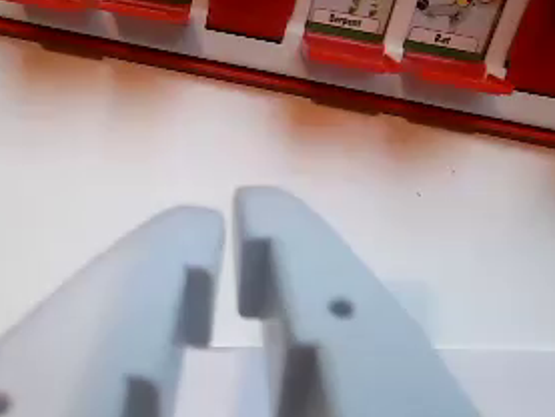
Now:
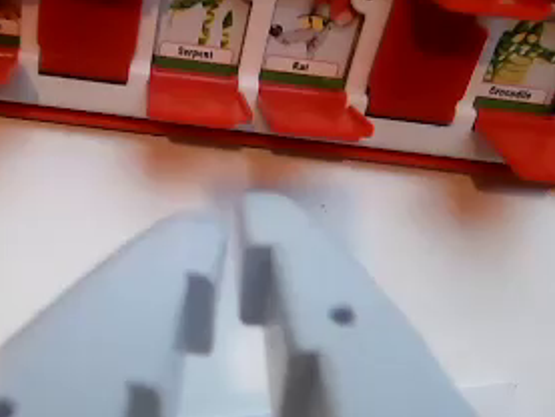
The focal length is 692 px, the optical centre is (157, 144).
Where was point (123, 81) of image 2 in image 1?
[278, 39]
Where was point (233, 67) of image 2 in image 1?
[379, 35]
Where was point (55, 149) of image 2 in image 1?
[208, 99]
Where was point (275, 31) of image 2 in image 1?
[422, 4]
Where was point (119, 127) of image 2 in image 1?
[269, 84]
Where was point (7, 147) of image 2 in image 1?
[168, 95]
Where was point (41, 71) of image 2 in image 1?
[207, 26]
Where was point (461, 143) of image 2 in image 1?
out of view
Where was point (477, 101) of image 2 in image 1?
out of view
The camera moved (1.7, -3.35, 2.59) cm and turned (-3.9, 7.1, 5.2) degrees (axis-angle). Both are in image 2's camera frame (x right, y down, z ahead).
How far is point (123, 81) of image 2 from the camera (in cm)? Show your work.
Same point in image 1: (278, 39)
Lens distortion: small
Without the rotation = (278, 39) rotated by (3.9, -7.1, -5.2) degrees = (180, -15)
Disparity in y = -15 − 81 = -96 px
Pixels from centre = -15 − 144 = -159 px
Depth = (focal length × move down − pixels from centre × move ahead) / disparity = (692 × (-3.35) − (-159) × 2.59) / (-96) = (-2318.2 − (-411.81)) / (-96) = -1906.39 / (-96) = 19.9 cm
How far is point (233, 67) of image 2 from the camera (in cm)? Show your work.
Same point in image 1: (379, 35)
Lens distortion: small
Without the rotation = (379, 35) rotated by (3.9, -7.1, -5.2) degrees = (277, -25)
Disparity in y = -25 − 67 = -92 px
Pixels from centre = -25 − 144 = -169 px
Depth = (focal length × move down − pixels from centre × move ahead) / disparity = (692 × (-3.35) − (-169) × 2.59) / (-92) = (-2318.2 − (-437.71)) / (-92) = -1880.49 / (-92) = 20.4 cm
